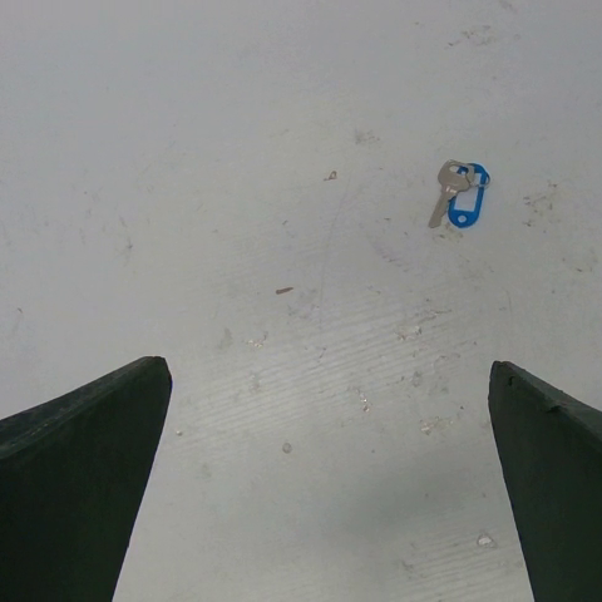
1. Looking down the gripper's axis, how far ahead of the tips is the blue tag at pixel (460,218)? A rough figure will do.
0.21m
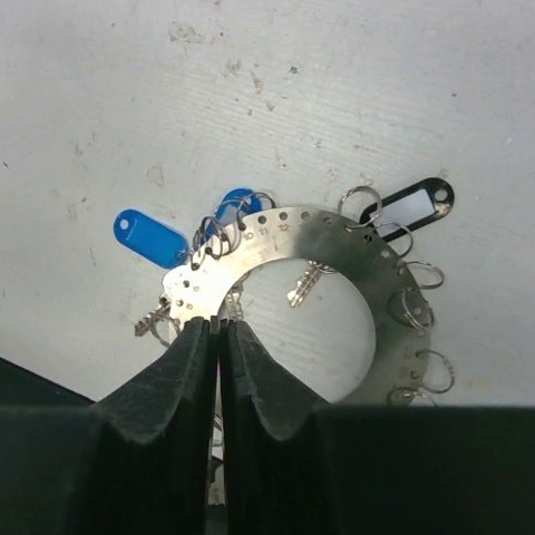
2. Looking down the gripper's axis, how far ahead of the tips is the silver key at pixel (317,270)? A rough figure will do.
0.09m
